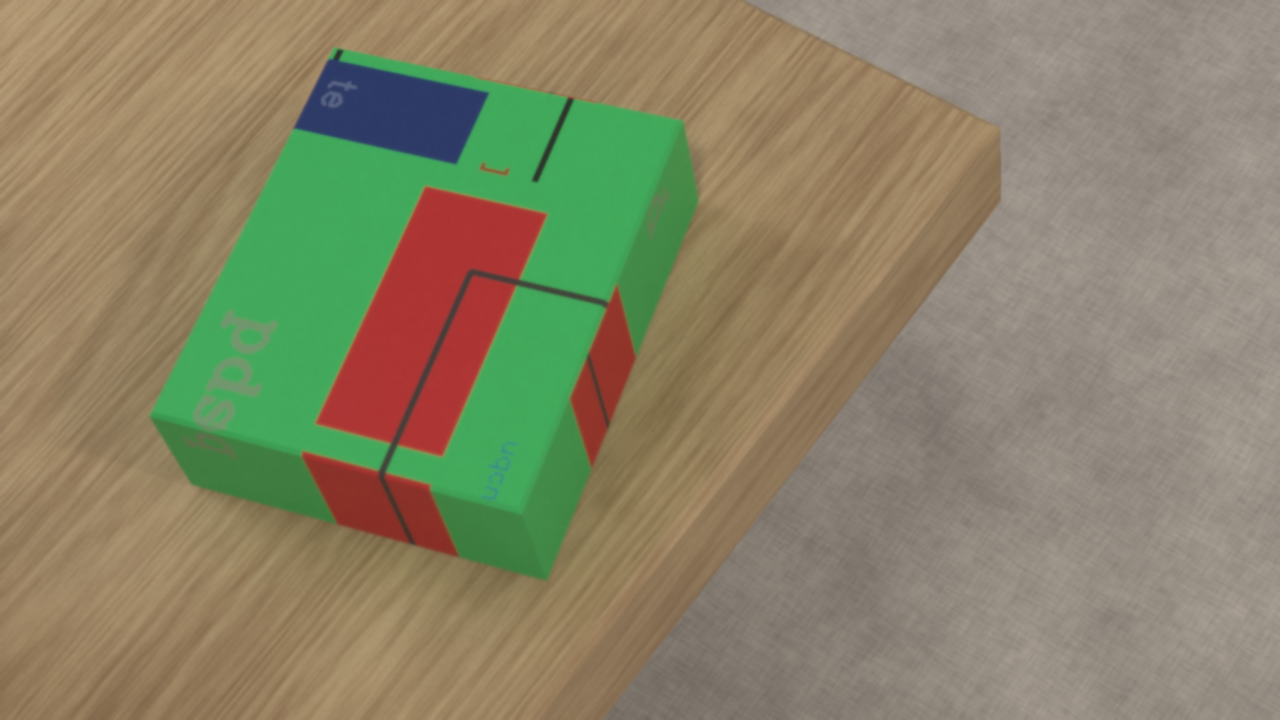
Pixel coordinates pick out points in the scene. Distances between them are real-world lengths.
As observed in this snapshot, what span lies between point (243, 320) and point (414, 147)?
47 millimetres

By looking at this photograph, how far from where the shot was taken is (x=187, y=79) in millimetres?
507

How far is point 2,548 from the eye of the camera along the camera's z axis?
17.91 inches

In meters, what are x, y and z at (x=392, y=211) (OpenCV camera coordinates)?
(-0.046, -0.028, 0.448)

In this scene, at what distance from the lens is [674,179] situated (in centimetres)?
45.4

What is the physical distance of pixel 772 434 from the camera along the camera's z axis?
0.453 meters

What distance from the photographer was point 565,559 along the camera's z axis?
0.438 meters

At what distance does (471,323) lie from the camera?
433mm

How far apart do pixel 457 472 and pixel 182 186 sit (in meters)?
0.112

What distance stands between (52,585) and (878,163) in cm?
17.8

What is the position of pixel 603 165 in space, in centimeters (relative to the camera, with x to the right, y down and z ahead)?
(-0.7, -3.6, 44.7)

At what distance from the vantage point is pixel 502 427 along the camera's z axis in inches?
16.58

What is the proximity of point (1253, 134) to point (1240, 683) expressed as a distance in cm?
38.5

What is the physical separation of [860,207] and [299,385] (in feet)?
0.380

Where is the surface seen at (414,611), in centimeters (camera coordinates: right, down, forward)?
(-4.1, 4.6, 43.7)

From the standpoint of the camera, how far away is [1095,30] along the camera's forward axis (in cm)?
162.5

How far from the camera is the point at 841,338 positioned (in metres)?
0.459

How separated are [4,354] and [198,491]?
5.4cm

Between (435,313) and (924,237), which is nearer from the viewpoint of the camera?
(435,313)
